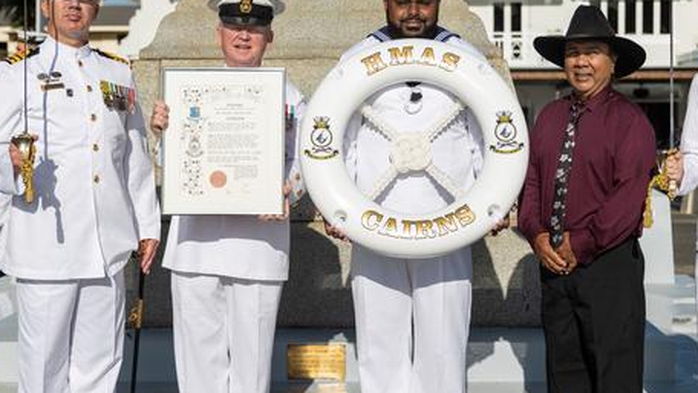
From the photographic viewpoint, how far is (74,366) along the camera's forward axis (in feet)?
13.4

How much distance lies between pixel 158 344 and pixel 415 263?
174 cm

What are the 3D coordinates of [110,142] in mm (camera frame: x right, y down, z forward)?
(-804, -181, 4091)

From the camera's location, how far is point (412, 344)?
172 inches

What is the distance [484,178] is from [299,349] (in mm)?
1637

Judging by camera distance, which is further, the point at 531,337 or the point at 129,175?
the point at 531,337

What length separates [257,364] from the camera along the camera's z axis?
4.20 meters

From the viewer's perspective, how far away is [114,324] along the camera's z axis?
13.6 ft

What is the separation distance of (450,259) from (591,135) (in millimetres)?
643

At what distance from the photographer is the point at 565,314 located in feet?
13.6

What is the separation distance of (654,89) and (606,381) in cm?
2972

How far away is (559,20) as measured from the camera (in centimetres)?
3395

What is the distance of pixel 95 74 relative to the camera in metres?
4.10

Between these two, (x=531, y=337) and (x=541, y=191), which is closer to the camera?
(x=541, y=191)

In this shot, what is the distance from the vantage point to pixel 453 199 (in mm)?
4109

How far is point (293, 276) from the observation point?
221 inches

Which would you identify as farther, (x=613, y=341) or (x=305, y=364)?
(x=305, y=364)

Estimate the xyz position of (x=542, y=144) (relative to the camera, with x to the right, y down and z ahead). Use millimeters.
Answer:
(673, -181, 4142)

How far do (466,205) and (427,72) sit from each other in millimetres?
464

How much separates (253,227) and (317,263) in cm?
142

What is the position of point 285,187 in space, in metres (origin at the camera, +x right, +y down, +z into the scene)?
(-0.22, -0.03, 4.16)
